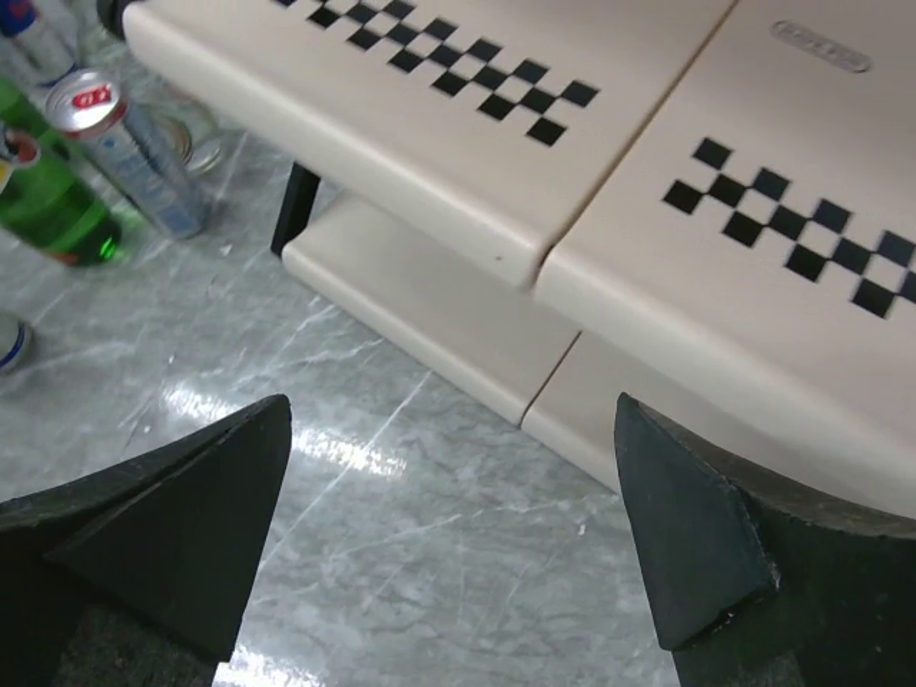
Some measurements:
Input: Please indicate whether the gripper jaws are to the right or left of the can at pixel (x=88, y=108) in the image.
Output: right
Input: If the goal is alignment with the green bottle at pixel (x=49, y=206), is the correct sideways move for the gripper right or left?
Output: left
